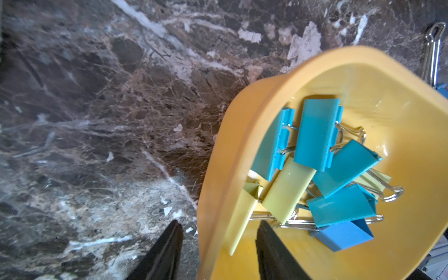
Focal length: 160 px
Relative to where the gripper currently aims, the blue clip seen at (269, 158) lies 0.04 m right and 0.02 m up.
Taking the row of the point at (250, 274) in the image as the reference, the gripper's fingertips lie above it.
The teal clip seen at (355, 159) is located 0.12 m from the end effector's fingertips.
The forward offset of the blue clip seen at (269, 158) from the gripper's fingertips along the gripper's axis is 0.04 m.
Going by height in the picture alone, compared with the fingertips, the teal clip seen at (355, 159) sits higher.
